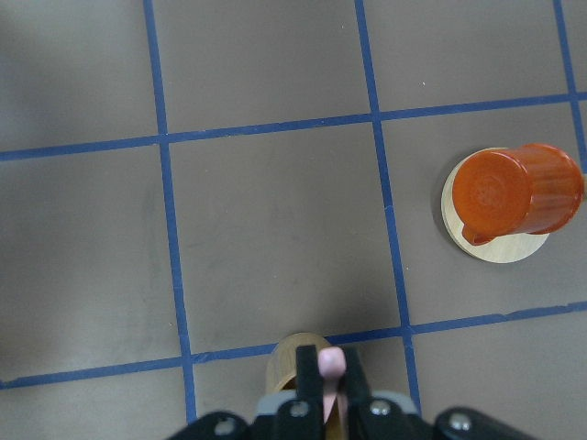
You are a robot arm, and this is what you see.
Question: depth from camera for the surface at (102, 197)
Give it in millimetres.
Answer: 457

Question: how far away is the surface at (180, 272) from the surface at (528, 38)
Give it in millimetres.
Answer: 480

Question: Report the depth value at the surface at (347, 82). Give it in millimetres.
Answer: 480

Question: Give me the depth of the surface at (528, 38). Give it in millimetres.
Answer: 495

Question: Checking: how far is the surface at (180, 272) from my camera right now? Give it in millimetres.
Answer: 455

Question: is the surface at (28, 130) closer than 200 mm to the camera
True or false?
Answer: false

Question: What's the as-the-crow-flies distance from the surface at (41, 300) to the surface at (28, 130)? Give it in millimetres.
Answer: 183

